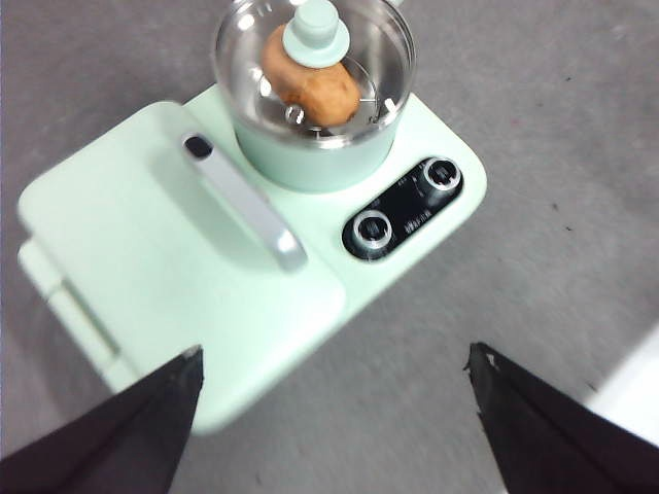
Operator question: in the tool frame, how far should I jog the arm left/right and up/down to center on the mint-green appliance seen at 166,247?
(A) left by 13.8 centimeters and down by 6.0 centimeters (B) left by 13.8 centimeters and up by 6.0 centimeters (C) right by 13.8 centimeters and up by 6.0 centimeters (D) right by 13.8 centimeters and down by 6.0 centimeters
A

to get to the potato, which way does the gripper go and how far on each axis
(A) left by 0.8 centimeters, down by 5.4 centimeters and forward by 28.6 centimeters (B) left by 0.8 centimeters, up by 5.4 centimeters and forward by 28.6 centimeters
B

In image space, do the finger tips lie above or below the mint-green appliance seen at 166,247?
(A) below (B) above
A

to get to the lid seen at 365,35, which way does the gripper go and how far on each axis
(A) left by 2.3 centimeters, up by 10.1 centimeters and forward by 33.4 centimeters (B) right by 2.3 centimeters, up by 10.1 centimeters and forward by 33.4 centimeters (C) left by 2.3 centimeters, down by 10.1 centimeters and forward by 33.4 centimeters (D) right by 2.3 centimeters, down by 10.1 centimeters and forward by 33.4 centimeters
B

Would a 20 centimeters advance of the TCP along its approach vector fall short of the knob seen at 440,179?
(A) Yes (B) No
A

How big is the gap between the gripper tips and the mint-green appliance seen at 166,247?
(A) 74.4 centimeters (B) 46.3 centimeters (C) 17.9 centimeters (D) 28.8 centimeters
D

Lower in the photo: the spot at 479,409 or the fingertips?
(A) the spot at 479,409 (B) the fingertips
A

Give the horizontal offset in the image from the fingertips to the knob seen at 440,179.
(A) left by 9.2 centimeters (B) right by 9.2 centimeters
B

